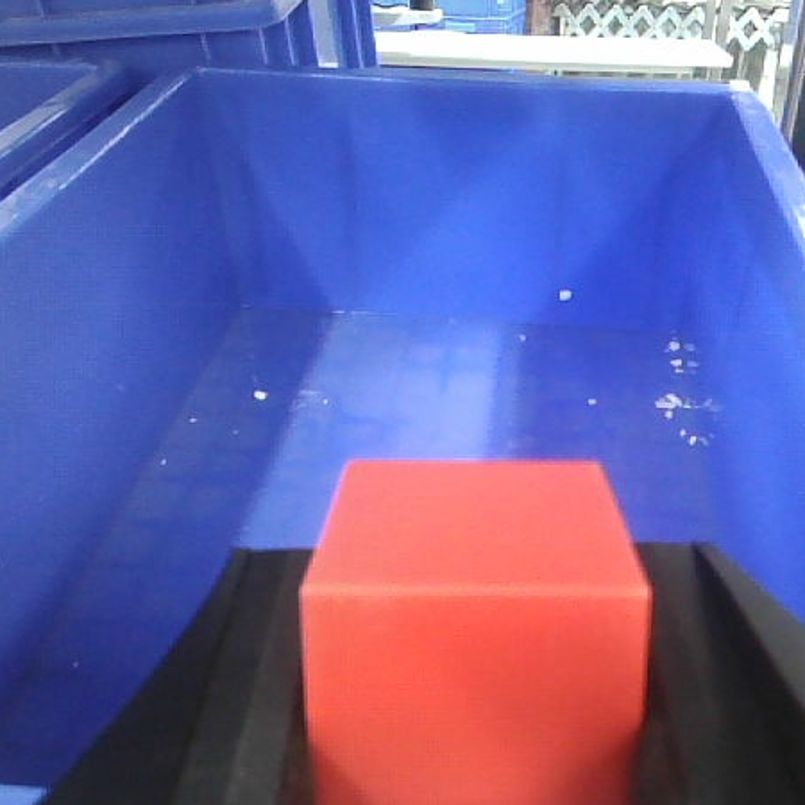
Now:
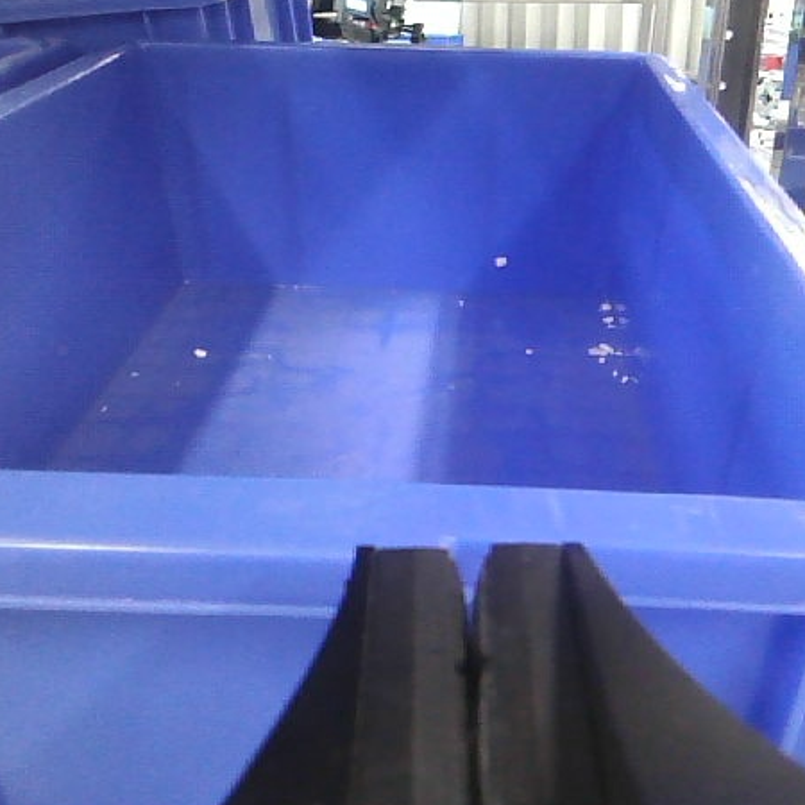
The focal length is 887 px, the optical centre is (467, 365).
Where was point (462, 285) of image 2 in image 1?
[525, 317]
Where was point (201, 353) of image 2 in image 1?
[260, 395]
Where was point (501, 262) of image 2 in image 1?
[565, 295]
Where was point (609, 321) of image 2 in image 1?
[677, 364]
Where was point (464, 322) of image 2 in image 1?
[526, 362]
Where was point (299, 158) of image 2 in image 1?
[360, 187]
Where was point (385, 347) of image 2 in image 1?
[445, 392]
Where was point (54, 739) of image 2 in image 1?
out of view
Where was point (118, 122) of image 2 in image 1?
[177, 160]
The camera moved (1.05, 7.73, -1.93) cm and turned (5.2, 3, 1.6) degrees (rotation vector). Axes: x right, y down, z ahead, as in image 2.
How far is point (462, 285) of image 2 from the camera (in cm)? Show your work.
In image 1: (525, 317)
Lens distortion: small
With the camera's turn undone = (525, 317) rotated by (-5.2, -3, -1.6) degrees = (478, 397)
Shift in y = 397 − 285 = 112 px
Pixels from centre = 397 − 365 = 32 px
Depth = (focal length × move down − pixels from centre × move ahead) ÷ shift = (887 × 7.73 − 32 × (-1.93)) ÷ 112 = (6856.51 − (-61.76)) ÷ 112 = 6918.27 ÷ 112 = 61.8 cm
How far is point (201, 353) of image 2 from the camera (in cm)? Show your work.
In image 1: (260, 395)
Lens distortion: small
With the camera's turn undone = (260, 395) rotated by (-5.2, -3, -1.6) degrees = (211, 484)
Shift in y = 484 − 353 = 131 px
Pixels from centre = 484 − 365 = 119 px
Depth = (focal length × move down − pixels from centre × move ahead) ÷ shift = (887 × 7.73 − 119 × (-1.93)) ÷ 131 = (6856.51 − (-229.67)) ÷ 131 = 7086.18 ÷ 131 = 54.1 cm
